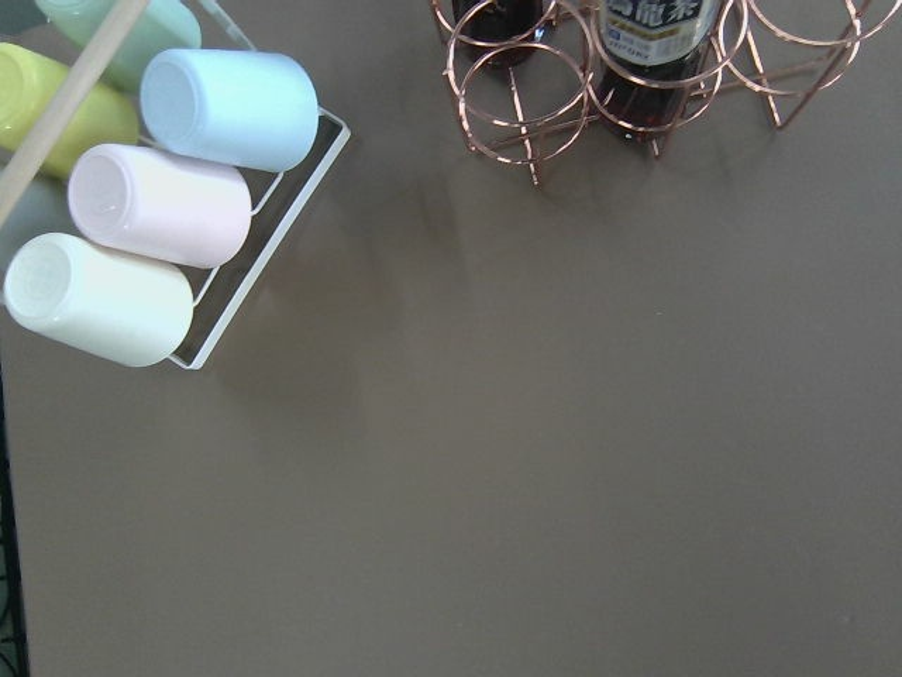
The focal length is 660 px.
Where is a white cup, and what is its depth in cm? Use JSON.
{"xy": [120, 306], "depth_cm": 38.4}
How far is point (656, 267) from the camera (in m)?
0.471
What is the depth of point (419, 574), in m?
0.472
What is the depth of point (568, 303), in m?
0.477
